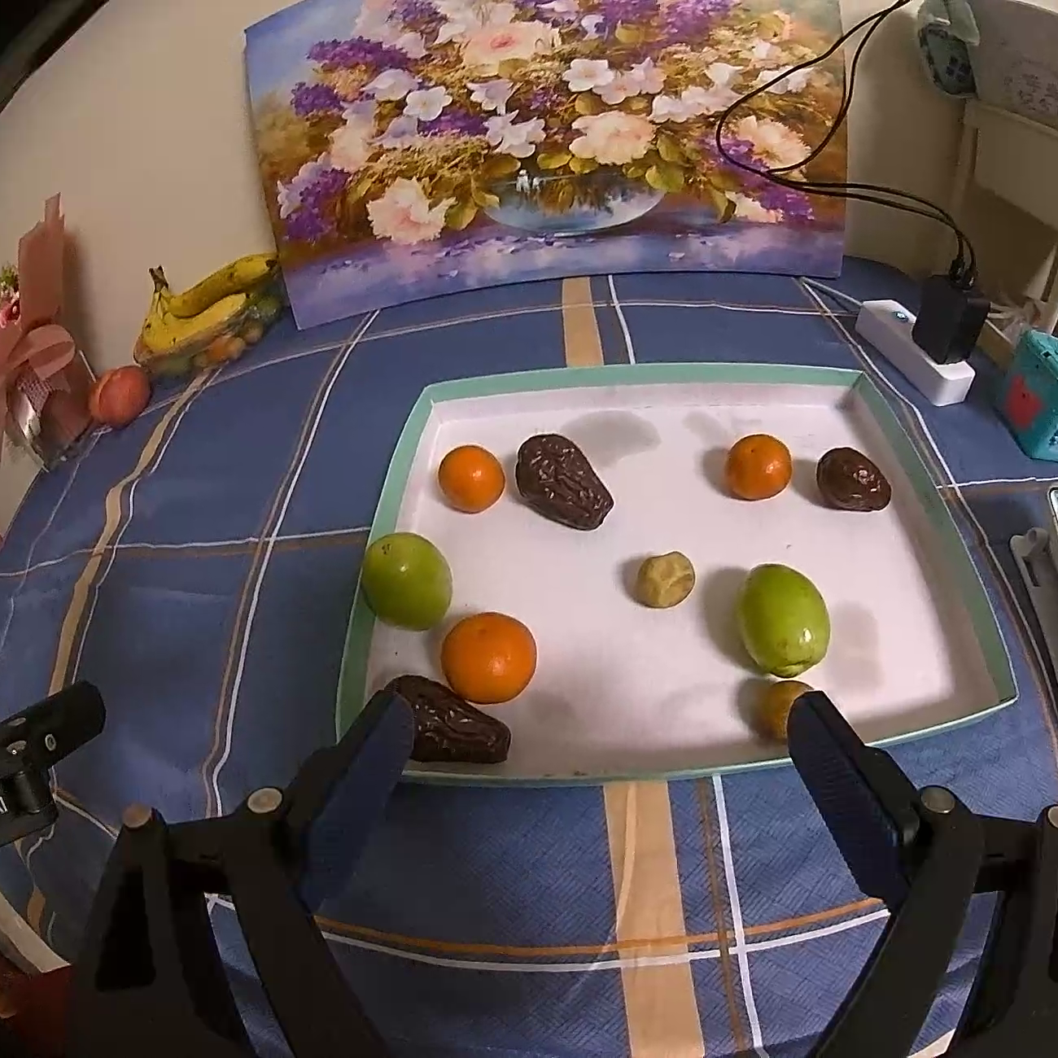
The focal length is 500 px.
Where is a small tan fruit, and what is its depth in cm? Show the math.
Location: (665, 579)
Edges: (634, 580), (695, 580)
Apparent span = 695 - 634 = 61 px
True span ≈ 2.7 cm
Distance = focal length * true span / apparent span = 500 * 2.7 / 61 = 22.1 cm
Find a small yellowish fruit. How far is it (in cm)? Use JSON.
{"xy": [775, 707], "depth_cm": 18.3}
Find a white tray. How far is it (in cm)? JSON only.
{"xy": [933, 520], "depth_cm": 22.7}
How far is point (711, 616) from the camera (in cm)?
22.3
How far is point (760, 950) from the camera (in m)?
0.14
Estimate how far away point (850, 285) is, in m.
0.43
